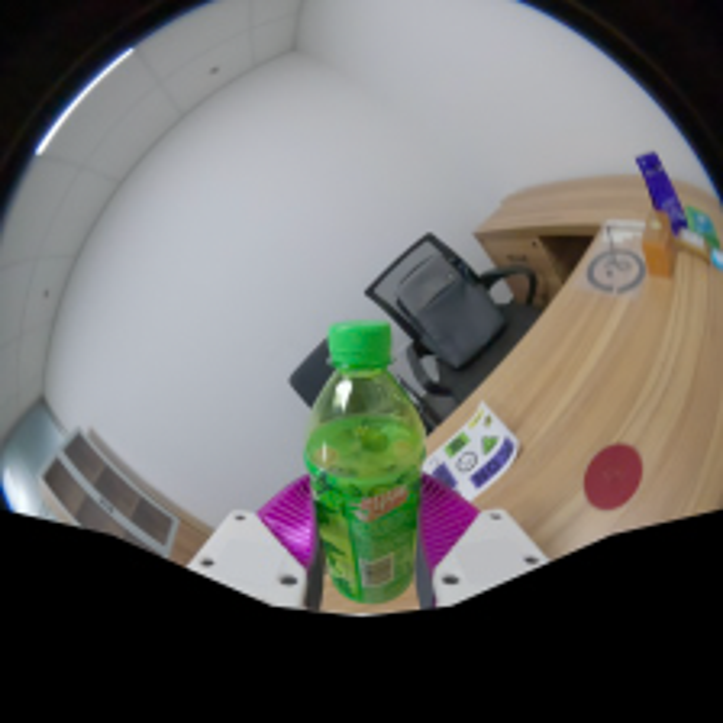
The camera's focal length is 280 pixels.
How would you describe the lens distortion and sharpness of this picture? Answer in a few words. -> Strong fisheye distortion, slightly blurry
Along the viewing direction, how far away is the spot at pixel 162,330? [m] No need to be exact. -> 1.4
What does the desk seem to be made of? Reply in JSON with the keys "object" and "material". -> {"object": "desk", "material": "wood or wood laminate"}
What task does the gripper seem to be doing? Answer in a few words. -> Holding a drink bottle
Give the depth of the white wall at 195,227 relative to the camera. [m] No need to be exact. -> 1.2
